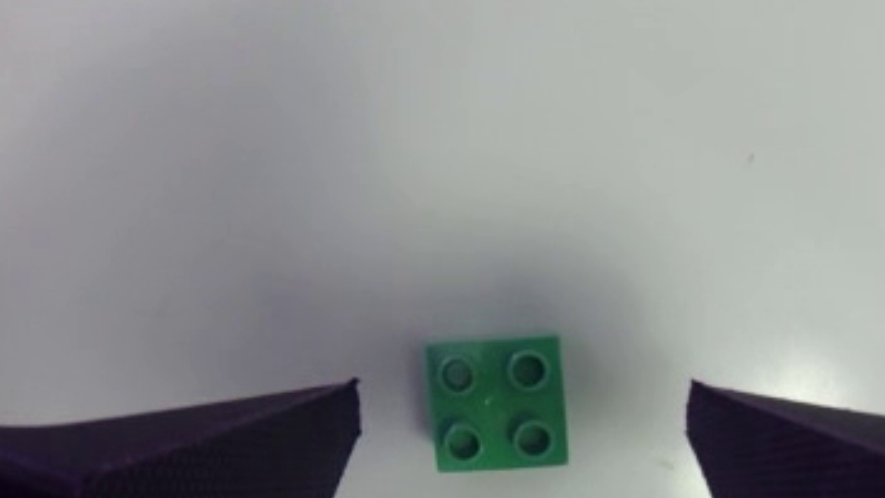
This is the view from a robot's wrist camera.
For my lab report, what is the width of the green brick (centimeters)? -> 3.2 cm
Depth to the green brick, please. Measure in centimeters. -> 13.1 cm
